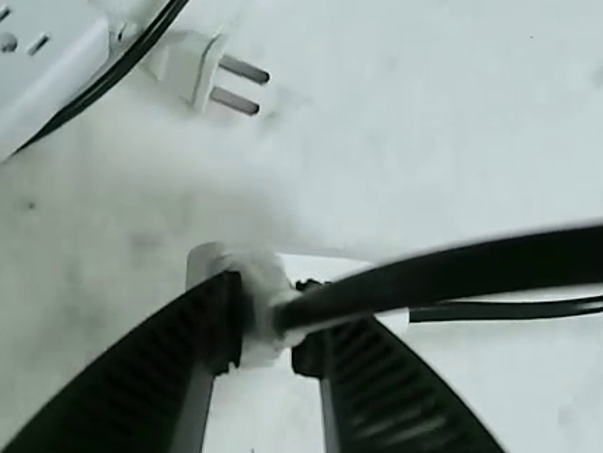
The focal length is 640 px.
farther of the point at x=373, y=53 and the outlet socket at x=3, y=53 = the point at x=373, y=53
sensor-to-point at x=93, y=211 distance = 19 cm
measured depth of the point at x=126, y=257 = 19 cm
sensor-to-point at x=171, y=125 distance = 20 cm
dist the outlet socket at x=3, y=53 to the point at x=394, y=427 = 13 cm
direct distance the point at x=171, y=125–the point at x=103, y=69 = 3 cm
the point at x=373, y=53–the point at x=93, y=211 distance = 11 cm
